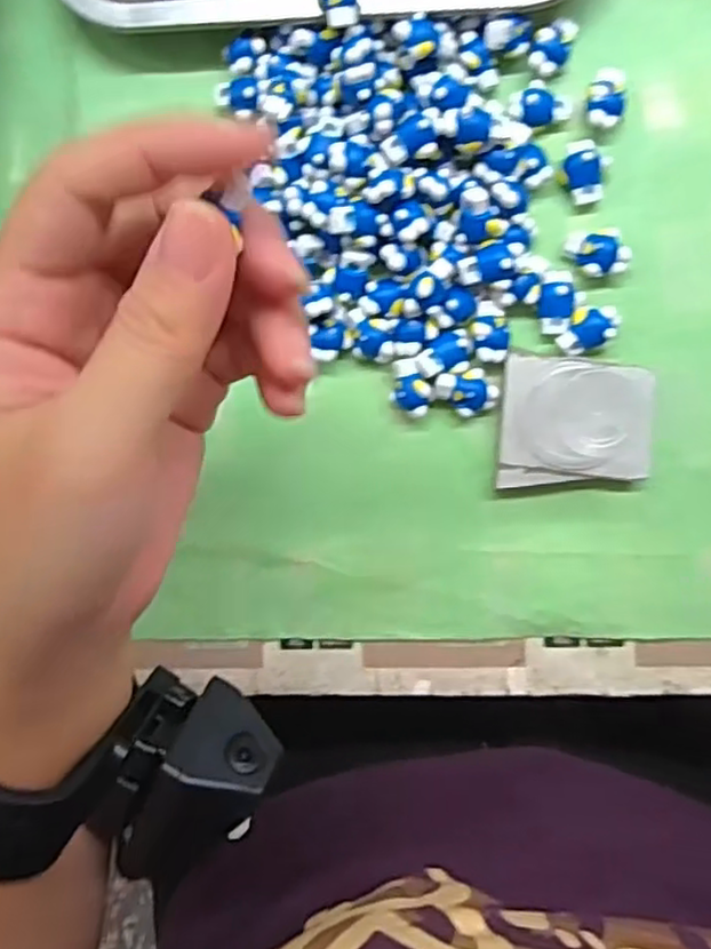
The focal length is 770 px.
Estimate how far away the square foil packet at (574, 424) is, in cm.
27.1
